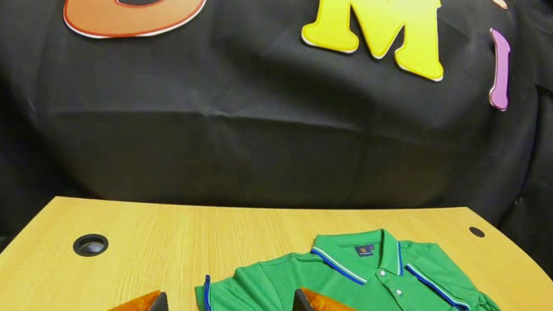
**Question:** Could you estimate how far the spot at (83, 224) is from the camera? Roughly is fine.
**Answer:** 307mm

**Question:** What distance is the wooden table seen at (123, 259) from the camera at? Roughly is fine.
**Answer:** 263mm

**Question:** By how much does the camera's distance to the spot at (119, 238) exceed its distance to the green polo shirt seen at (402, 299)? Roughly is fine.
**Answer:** 40mm

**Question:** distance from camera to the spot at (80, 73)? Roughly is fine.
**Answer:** 323mm

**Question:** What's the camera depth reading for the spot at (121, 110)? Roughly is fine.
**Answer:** 365mm

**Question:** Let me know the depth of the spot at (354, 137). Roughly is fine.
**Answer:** 489mm

